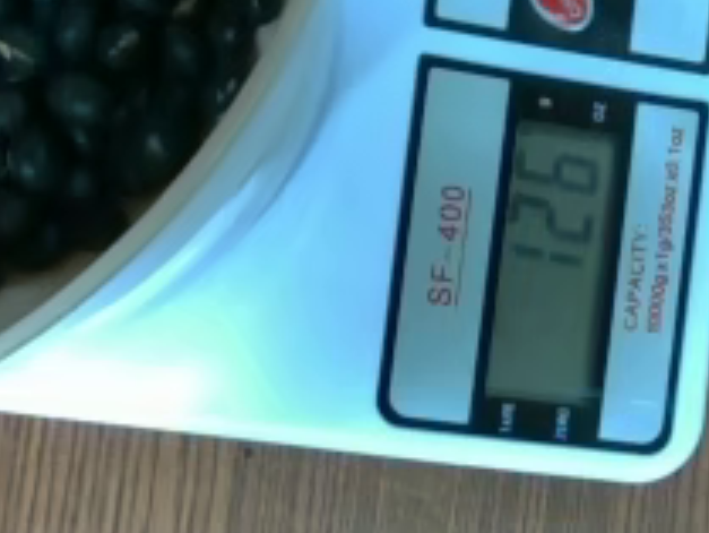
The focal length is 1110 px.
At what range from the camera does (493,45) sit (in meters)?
0.206

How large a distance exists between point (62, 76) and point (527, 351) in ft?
0.293

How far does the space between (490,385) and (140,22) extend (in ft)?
0.275

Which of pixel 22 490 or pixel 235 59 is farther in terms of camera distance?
pixel 22 490

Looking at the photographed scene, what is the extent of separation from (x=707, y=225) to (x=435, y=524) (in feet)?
0.261

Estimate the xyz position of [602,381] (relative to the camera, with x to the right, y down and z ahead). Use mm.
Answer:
(46, 21, 200)

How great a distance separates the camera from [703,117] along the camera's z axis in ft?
0.670

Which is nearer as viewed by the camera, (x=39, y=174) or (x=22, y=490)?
(x=39, y=174)

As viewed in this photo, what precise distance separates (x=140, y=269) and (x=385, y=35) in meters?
0.091

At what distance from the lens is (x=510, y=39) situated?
0.206 m

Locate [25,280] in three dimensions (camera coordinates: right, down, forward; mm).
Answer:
(-51, 3, 187)

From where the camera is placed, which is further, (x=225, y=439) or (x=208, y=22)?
(x=225, y=439)

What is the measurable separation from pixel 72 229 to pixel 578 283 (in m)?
0.087

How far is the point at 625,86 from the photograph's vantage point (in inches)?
8.07

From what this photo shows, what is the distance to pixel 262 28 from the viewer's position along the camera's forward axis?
0.616 feet

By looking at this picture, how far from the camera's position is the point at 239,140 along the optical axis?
0.126 metres

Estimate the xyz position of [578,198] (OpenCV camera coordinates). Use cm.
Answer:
(4.2, -1.3, 20.3)

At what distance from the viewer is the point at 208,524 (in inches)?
8.82

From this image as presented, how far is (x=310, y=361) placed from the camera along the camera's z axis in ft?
0.664

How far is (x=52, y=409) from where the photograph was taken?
0.677 feet

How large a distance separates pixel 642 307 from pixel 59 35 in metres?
0.108
